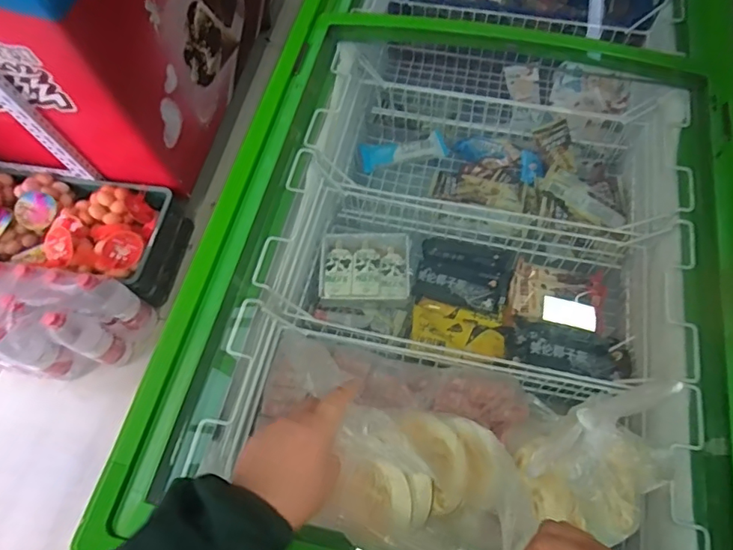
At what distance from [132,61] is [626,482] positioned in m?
1.377

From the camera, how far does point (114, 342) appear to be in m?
1.427

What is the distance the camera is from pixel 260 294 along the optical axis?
79.8 cm

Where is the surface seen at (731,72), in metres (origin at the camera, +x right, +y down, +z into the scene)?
(0.599, -0.333, 0.775)

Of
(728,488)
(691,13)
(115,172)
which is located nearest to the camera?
(728,488)

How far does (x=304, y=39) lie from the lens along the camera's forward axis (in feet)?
3.024

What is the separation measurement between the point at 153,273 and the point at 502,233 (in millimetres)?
1037

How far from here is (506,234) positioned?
0.985 meters

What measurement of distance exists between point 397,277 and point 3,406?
1.213 metres

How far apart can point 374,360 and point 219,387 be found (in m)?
0.257

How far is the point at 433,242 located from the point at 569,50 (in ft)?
1.622

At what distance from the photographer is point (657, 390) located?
0.377 meters

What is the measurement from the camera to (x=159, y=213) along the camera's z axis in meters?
1.522

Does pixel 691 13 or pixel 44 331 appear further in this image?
pixel 44 331

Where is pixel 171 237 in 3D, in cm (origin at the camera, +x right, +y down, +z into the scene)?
(-57.6, -11.2, 154.4)

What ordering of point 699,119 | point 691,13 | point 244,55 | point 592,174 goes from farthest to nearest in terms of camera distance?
1. point 244,55
2. point 592,174
3. point 691,13
4. point 699,119

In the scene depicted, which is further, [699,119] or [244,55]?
[244,55]

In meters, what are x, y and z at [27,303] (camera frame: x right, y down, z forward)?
(-0.821, 0.070, 1.295)

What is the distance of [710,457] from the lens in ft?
1.968

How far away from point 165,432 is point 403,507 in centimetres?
32.9

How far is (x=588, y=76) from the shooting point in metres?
1.149

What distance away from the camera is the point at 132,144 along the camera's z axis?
4.742 feet

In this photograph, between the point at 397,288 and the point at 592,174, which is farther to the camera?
the point at 592,174
